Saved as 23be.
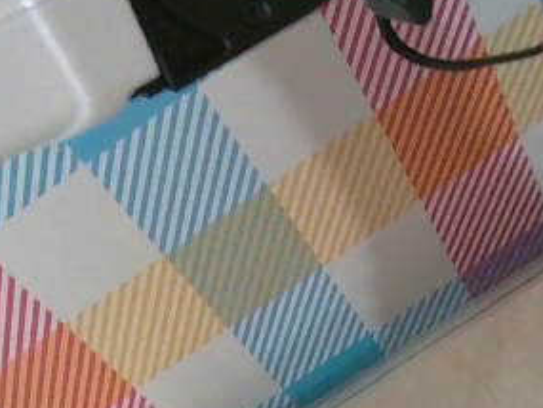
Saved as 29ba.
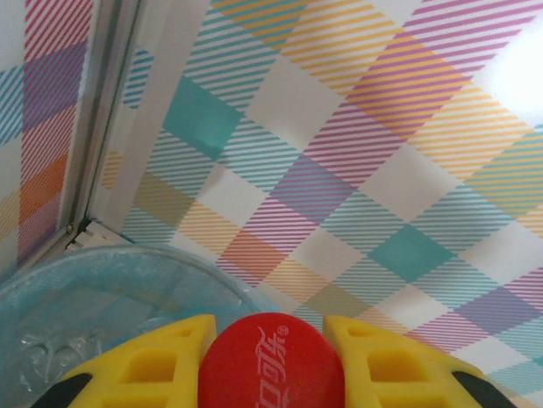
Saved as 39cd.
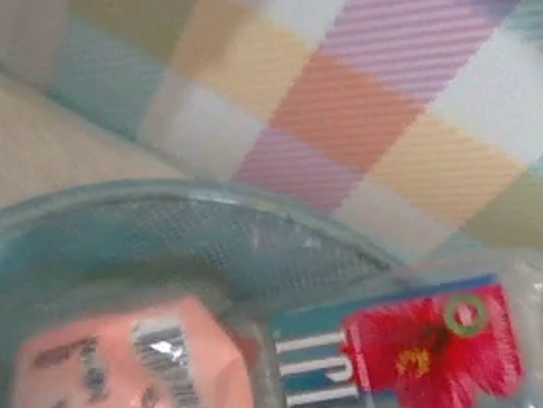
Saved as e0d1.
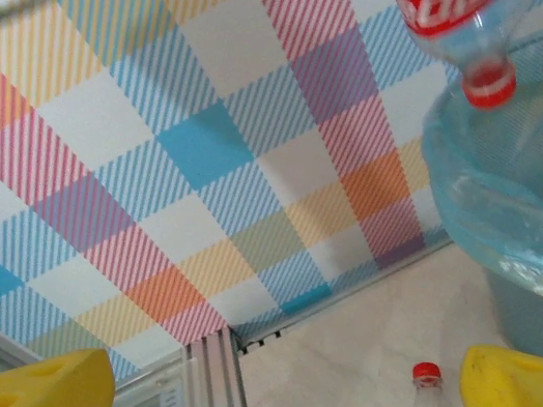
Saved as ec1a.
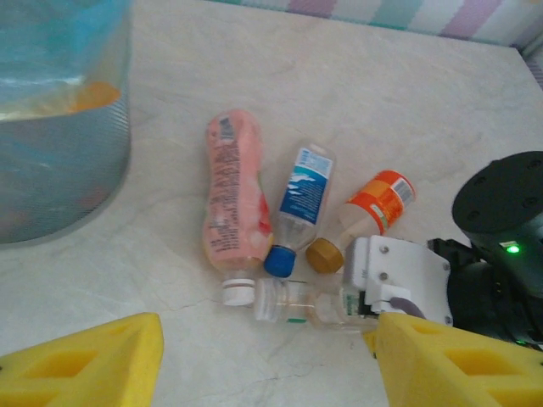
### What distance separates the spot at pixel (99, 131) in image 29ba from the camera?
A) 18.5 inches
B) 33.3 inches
A

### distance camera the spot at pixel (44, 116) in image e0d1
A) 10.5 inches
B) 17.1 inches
B

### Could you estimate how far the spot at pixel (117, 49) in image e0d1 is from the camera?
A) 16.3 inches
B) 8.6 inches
A

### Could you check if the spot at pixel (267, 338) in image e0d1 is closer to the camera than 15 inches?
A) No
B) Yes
A

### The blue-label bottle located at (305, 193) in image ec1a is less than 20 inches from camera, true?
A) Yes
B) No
A

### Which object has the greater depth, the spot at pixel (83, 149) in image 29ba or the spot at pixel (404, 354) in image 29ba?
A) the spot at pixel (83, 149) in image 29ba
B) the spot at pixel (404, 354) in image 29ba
A

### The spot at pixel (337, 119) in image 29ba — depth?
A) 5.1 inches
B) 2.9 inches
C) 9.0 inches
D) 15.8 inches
D

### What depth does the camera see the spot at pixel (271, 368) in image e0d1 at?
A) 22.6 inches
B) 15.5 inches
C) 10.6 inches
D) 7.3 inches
A

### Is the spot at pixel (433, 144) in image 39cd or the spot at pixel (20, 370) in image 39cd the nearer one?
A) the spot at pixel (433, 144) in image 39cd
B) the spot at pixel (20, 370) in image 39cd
B

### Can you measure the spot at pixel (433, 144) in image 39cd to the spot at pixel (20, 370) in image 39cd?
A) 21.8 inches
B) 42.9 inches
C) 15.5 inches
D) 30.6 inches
C

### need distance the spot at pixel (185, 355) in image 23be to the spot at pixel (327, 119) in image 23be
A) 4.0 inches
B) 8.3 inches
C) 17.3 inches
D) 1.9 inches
B

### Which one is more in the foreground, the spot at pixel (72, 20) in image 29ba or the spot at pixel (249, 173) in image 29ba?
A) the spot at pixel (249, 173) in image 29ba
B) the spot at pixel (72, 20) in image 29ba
B

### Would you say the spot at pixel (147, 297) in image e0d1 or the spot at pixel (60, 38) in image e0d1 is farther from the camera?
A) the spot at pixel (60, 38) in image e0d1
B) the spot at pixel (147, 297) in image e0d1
B

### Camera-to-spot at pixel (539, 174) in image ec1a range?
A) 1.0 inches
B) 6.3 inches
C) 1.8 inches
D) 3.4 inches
B

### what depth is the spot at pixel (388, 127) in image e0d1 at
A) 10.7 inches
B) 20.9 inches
B

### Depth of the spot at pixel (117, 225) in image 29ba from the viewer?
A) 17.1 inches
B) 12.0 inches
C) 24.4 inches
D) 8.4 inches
C

